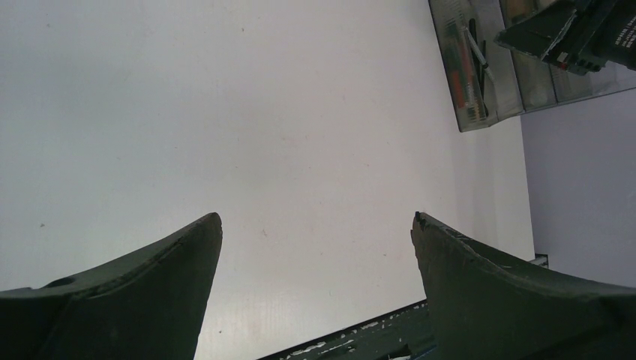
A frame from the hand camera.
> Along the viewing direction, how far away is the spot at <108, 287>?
Relative to the camera, the spot at <108, 287> sits at a depth of 2.8 inches.
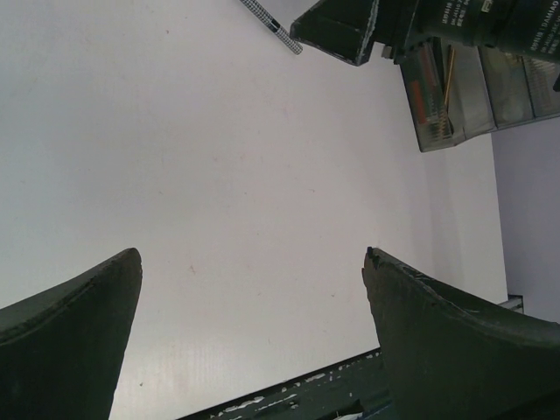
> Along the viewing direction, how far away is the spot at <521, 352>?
Relative to the camera, the spot at <521, 352> sits at a depth of 2.5 inches.
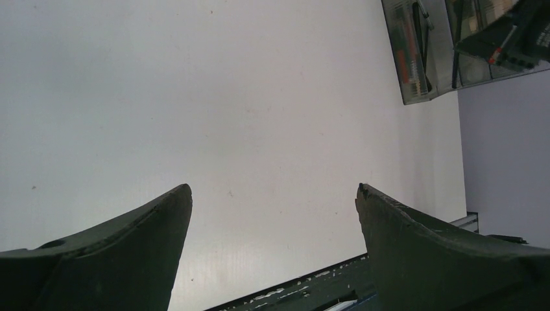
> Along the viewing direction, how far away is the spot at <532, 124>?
Relative to the camera, the spot at <532, 124> sits at a depth of 25.7 inches.
